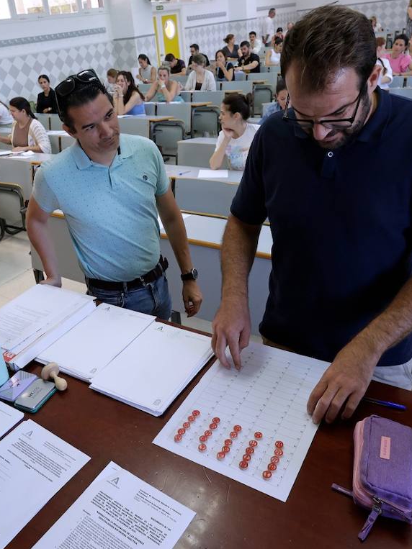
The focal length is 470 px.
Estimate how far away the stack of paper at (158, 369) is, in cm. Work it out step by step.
Opposite edges: (90, 387), (209, 339)
Real span parallel to the image plane ≈ 32.3 cm
Span in pixels = √((209 − 90)² + (387 − 339)²) = 128 px
Distance = focal length × real span ÷ span in pixels = 470 × 32.3 ÷ 128 = 118.6 cm
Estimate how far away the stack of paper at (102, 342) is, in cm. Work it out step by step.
Opposite edges: (36, 359), (154, 318)
Real span parallel to the image plane ≈ 34.8 cm
Span in pixels = √((154 − 36)² + (359 − 318)²) = 125 px
Distance = focal length × real span ÷ span in pixels = 470 × 34.8 ÷ 125 = 130.8 cm
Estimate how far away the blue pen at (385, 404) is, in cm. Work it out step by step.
Opposite edges: (363, 398), (406, 408)
Real span parallel to the image plane ≈ 9.4 cm
Span in pixels = √((406 − 363)² + (408 − 398)²) = 44 px
Distance = focal length × real span ÷ span in pixels = 470 × 9.4 ÷ 44 = 100.4 cm
